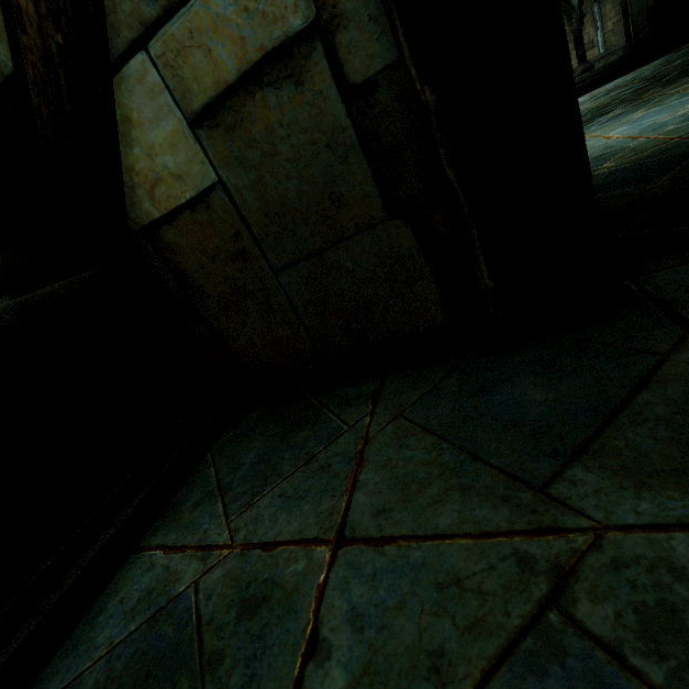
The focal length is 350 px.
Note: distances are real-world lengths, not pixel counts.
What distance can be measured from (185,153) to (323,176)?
0.52 meters

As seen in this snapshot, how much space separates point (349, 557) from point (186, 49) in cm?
151

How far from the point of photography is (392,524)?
0.78m

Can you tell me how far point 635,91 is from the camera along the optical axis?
194 inches

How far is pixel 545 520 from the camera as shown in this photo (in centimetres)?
65

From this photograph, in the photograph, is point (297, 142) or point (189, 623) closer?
point (189, 623)

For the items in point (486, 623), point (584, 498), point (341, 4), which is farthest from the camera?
point (341, 4)

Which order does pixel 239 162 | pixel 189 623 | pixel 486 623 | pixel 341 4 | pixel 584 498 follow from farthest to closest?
pixel 239 162, pixel 341 4, pixel 189 623, pixel 584 498, pixel 486 623

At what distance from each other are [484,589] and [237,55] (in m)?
1.49

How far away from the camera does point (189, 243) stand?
145 centimetres

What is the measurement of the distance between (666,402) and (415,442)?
55 cm

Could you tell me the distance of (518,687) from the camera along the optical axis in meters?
0.48

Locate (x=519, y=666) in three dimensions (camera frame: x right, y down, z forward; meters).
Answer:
(0.25, 0.45, 0.50)

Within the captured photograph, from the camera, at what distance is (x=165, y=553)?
3.43 ft

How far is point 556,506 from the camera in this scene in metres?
0.66

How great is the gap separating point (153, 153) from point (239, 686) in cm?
156

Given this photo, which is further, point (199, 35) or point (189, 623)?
point (199, 35)

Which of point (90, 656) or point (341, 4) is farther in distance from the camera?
point (341, 4)

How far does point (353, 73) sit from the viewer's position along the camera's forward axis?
1022 mm

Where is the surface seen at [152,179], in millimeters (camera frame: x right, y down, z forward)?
(-737, -632, 1347)

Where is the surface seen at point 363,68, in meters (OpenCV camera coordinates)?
(0.05, -0.80, 1.01)

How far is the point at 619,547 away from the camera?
56 cm

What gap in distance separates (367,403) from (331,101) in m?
0.97
